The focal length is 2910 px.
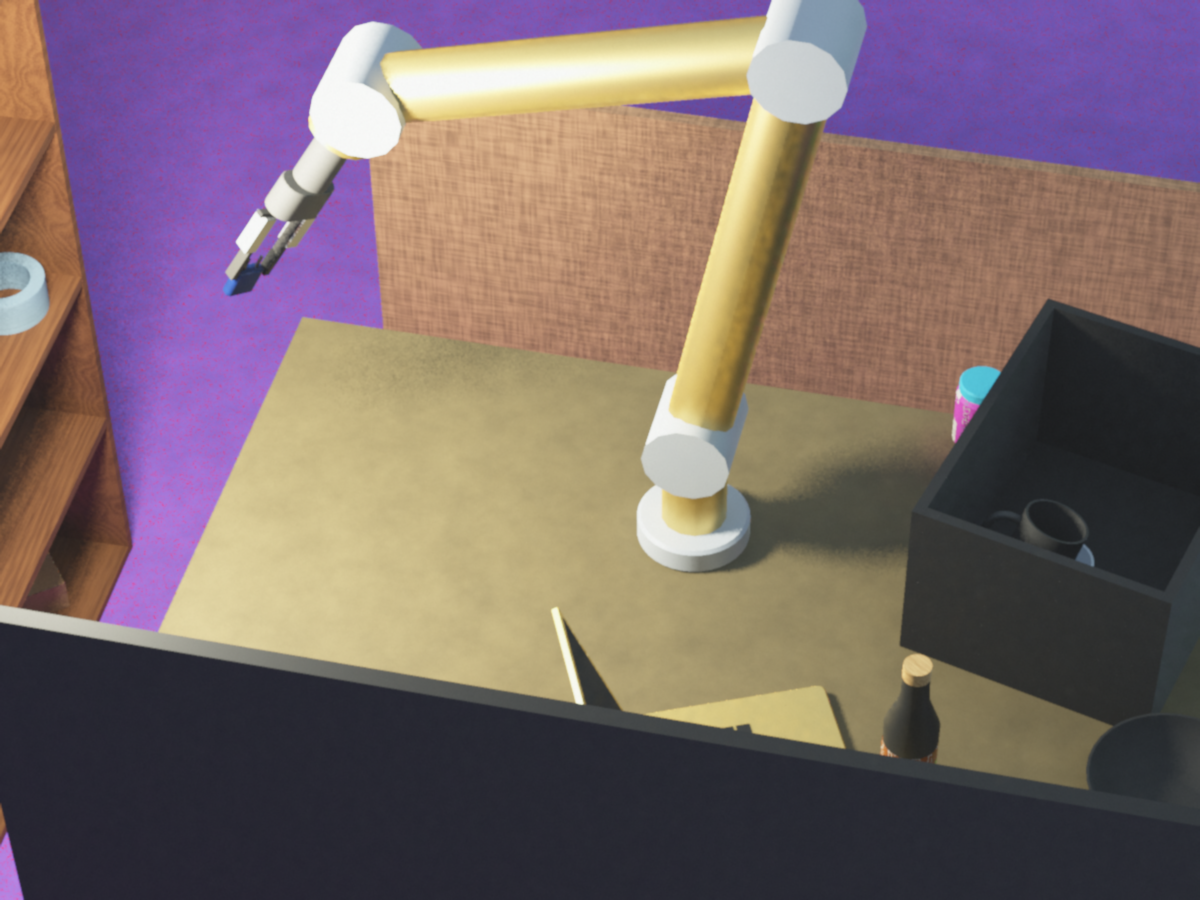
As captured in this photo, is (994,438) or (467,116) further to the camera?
(994,438)

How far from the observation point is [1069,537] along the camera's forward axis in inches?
129.25

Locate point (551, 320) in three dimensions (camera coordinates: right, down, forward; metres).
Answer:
(-0.069, -0.184, 4.146)

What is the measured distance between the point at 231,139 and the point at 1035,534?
2.219 metres

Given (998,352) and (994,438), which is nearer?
(994,438)

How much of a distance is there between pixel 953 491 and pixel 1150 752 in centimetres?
36.1

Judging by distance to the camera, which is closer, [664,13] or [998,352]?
[998,352]

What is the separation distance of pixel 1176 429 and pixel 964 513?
298 millimetres

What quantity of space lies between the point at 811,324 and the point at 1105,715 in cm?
95.6

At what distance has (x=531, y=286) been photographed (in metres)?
4.110

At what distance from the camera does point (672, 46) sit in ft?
9.794

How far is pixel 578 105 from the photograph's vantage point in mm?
3068

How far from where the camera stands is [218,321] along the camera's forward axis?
15.399ft

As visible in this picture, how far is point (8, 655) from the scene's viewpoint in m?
2.809

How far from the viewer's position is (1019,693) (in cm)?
329.3

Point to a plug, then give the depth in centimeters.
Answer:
[245,279], 335.8 centimeters

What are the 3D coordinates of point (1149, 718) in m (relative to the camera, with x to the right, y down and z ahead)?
(0.604, 0.295, 3.203)

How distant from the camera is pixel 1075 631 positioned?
3.189 metres
